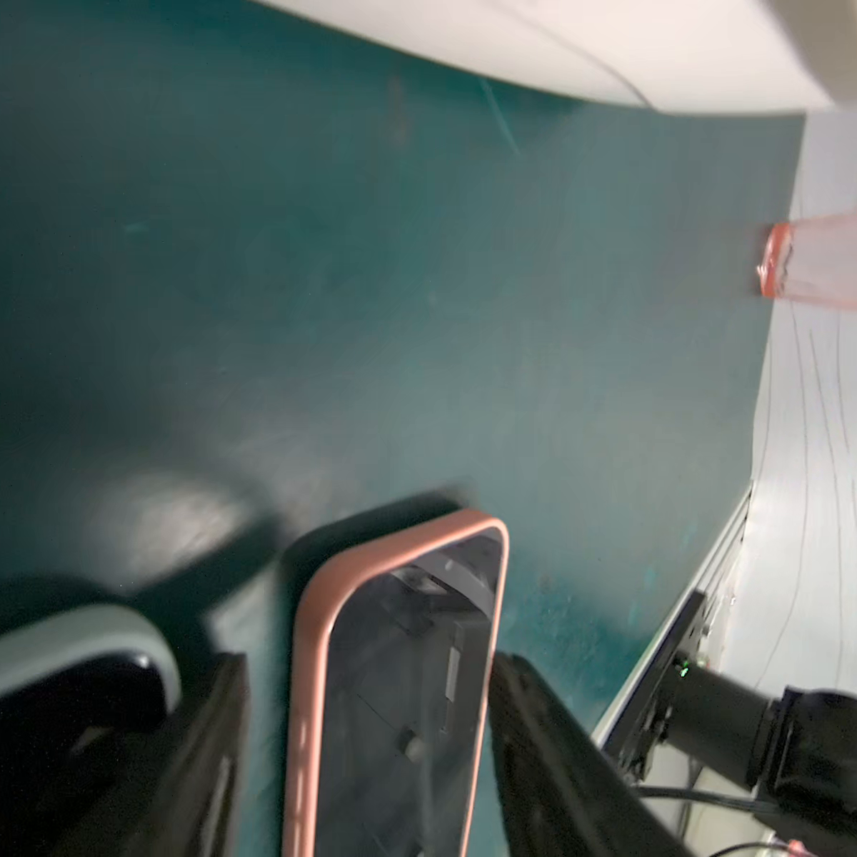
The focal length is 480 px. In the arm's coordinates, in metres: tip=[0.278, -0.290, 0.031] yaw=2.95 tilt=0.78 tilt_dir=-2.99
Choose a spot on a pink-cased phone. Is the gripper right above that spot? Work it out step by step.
Pink-cased phone: pixel (423, 555)
Spot straight below the gripper: (331, 653)
Error right in the image ≈ 0.029 m
Error up in the image ≈ 0.011 m
Image right, in the arm's axes = (cos(yaw), sin(yaw)) = (cos(2.95), sin(2.95)) = (-0.982, 0.190)
Image up, in the arm's axes = (-sin(yaw), cos(yaw)) = (-0.190, -0.982)
Move = error right · image right + error up · image up = 0.029 · (-0.982, 0.190) + 0.011 · (-0.190, -0.982) = (-0.031, -0.005) m
Target = tip + move = (0.278, -0.290) + (-0.031, -0.005) = (0.247, -0.295) m
Distance to move = √((-0.031)² + (-0.005)²) = 0.031 m
Lined up (within 0.02 m)? 0.031 ≥ 0.02, so no
